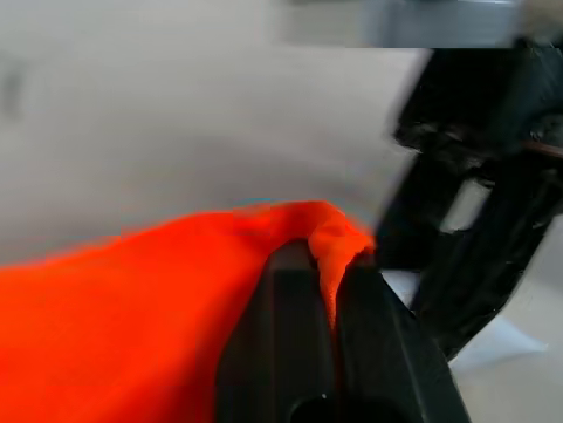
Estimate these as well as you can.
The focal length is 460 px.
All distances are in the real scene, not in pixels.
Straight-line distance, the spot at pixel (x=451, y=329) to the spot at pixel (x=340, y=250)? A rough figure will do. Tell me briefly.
Estimated: 7 cm.
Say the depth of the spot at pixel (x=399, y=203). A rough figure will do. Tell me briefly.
The depth is 14 cm.
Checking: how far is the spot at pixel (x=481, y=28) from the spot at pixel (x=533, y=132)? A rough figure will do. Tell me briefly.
Close to 3 cm.
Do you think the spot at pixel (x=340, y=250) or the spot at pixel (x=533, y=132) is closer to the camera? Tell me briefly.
The spot at pixel (x=340, y=250).
